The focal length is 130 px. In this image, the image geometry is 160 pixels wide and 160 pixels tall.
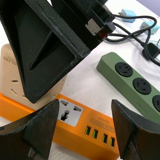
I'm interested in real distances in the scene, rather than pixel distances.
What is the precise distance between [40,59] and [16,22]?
0.094 ft

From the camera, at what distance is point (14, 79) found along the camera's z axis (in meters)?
0.122

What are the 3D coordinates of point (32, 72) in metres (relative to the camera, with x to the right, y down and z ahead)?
(-0.036, -0.006, 0.103)

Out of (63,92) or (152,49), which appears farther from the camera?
(152,49)

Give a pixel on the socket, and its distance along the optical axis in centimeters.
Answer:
[96, 135], 14.4 centimeters

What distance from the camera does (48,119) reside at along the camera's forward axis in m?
0.114

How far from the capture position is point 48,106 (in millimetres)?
121

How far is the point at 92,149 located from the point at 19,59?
0.115 metres

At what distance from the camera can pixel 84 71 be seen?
0.806 ft

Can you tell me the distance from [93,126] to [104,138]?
0.057ft

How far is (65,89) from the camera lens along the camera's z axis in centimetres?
21.5

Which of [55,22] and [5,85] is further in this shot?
[5,85]

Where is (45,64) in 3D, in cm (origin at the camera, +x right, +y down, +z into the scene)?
(-2.4, -1.1, 9.5)

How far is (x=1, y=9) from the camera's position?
0.284ft

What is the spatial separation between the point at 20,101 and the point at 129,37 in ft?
1.050

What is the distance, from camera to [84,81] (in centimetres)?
23.2

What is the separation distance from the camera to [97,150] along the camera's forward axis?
138 millimetres

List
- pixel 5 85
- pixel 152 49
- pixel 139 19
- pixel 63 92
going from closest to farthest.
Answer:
pixel 5 85
pixel 63 92
pixel 152 49
pixel 139 19
